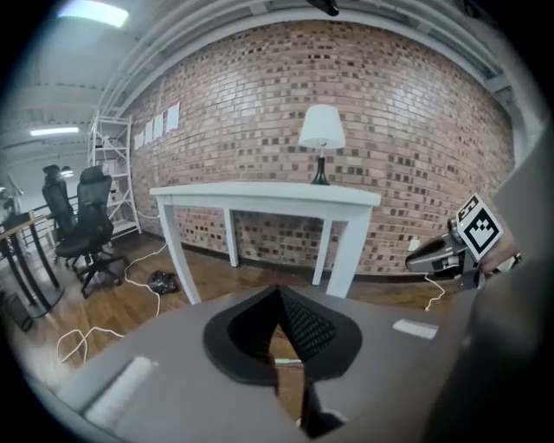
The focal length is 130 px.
The camera is separated from point column 263, row 215 by 99.2 centimetres.
The camera is separated from point column 358, row 217 by 28.0 centimetres.
The camera is separated from point column 386, row 285 by 84.9 centimetres.
The camera is separated from point column 329, row 137 by 45.3 centimetres.
The camera is separated from point column 241, row 144 by 87.1 centimetres.
The camera is separated from point column 260, row 216 by 100.3 centimetres.
